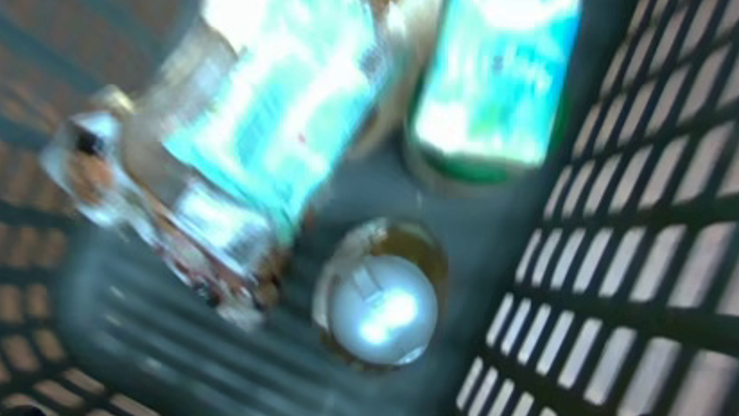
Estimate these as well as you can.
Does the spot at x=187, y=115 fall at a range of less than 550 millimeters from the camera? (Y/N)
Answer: Y.
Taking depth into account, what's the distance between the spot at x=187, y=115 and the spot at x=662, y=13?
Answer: 231 millimeters.
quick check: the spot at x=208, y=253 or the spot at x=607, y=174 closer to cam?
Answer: The spot at x=607, y=174.
